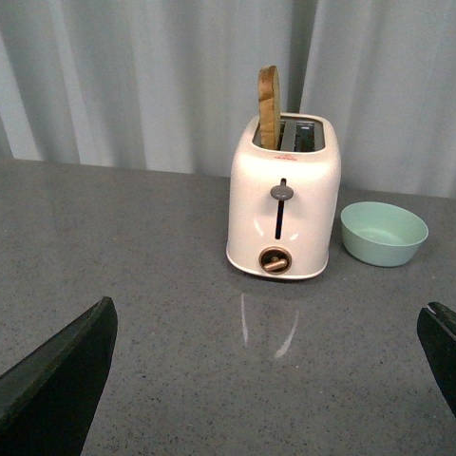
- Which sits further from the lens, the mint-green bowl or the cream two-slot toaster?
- the mint-green bowl
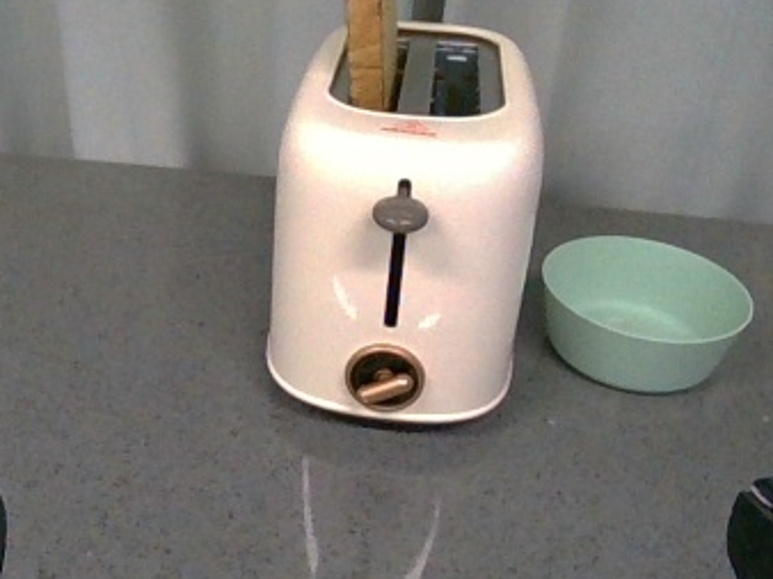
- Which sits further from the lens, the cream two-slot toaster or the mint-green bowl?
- the mint-green bowl
